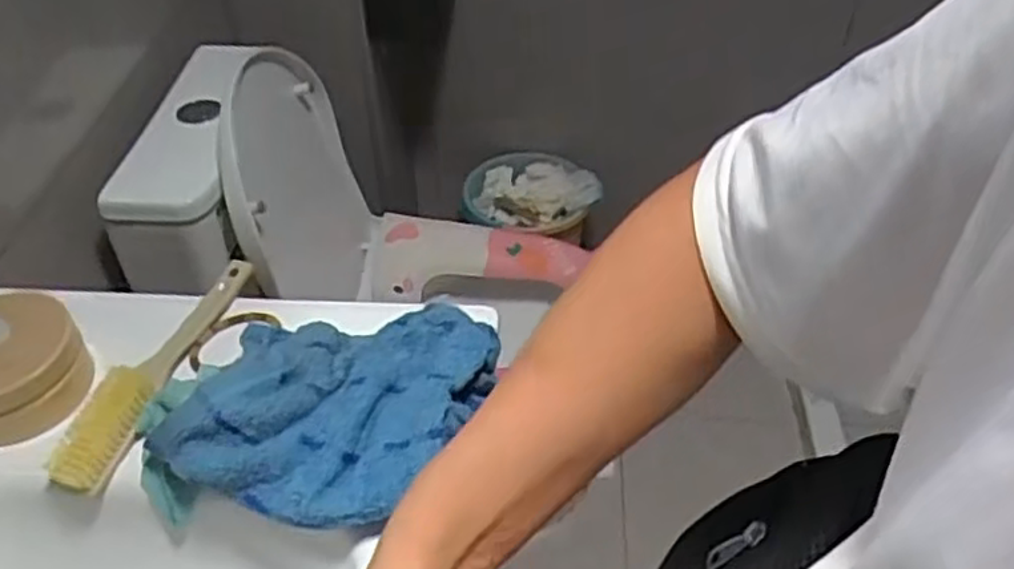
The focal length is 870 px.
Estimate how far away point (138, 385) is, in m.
0.634
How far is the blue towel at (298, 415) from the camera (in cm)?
60.1
